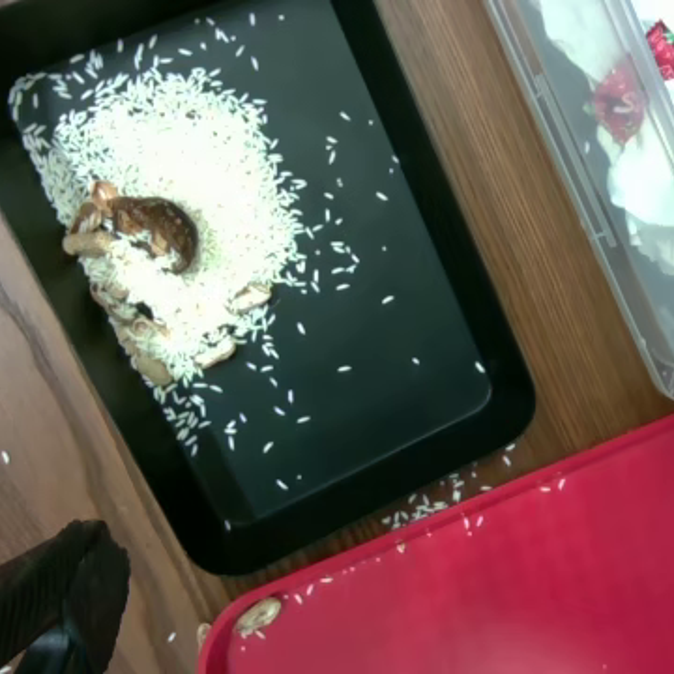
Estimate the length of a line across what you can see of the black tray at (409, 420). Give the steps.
Real size ≈ 19.3 cm
Edge pixels: (62, 320), (428, 135)
Apparent size = √((428 − 62)² + (320 − 135)²) = 410 px
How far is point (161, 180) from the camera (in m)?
0.304
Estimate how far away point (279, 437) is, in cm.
32.7
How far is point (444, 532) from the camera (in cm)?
35.0
